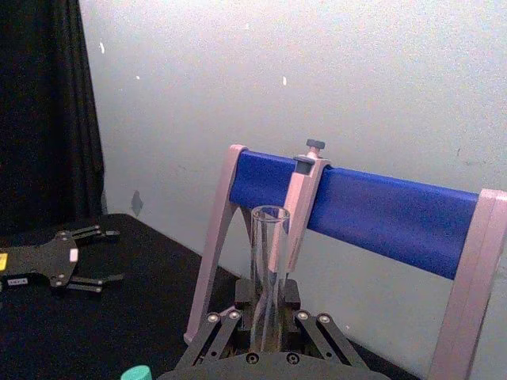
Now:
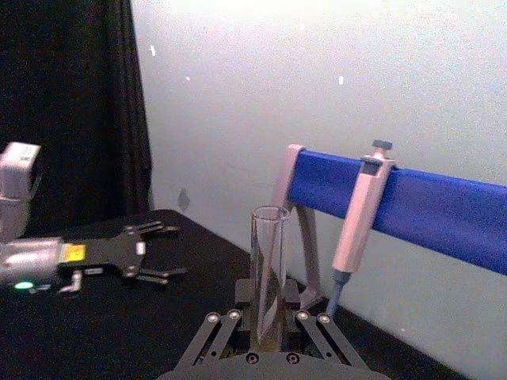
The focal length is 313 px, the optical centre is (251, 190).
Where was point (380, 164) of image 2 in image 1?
[313, 163]
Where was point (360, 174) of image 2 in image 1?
[294, 173]
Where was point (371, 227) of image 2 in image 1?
[306, 227]
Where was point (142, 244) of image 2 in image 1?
[75, 250]
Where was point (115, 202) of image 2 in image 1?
[64, 207]
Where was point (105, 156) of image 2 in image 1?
[52, 158]
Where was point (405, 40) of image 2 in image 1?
[342, 39]
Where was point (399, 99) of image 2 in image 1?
[338, 98]
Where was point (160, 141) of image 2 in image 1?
[111, 142]
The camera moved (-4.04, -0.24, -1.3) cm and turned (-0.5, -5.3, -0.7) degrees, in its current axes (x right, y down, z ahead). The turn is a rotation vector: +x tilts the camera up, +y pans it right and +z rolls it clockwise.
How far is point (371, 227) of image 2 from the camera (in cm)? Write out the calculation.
Same point in image 1: (306, 227)
Lens distortion: small
Corrected for the turn = (306, 227) rotated by (0.5, 5.3, 0.7) degrees = (336, 226)
Parallax in x = 336 - 371 = -35 px
Pixels from centre = 336 - 251 = 85 px
Depth = (focal length * move right - pixels from centre * move ahead) / parallax = (313 * (-4.04) - 85 * (-1.3)) / (-35) = (-1264.52 - (-110.5)) / (-35) = -1154.02 / (-35) = 33.0 cm
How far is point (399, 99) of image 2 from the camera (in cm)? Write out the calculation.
Same point in image 1: (338, 98)
Lens distortion: small
Corrected for the turn = (338, 98) rotated by (0.5, 5.3, 0.7) degrees = (372, 93)
Parallax in x = 372 - 399 = -27 px
Pixels from centre = 372 - 251 = 121 px
Depth = (focal length * move right - pixels from centre * move ahead) / parallax = (313 * (-4.04) - 121 * (-1.3)) / (-27) = (-1264.52 - (-157.3)) / (-27) = -1107.22 / (-27) = 41.0 cm
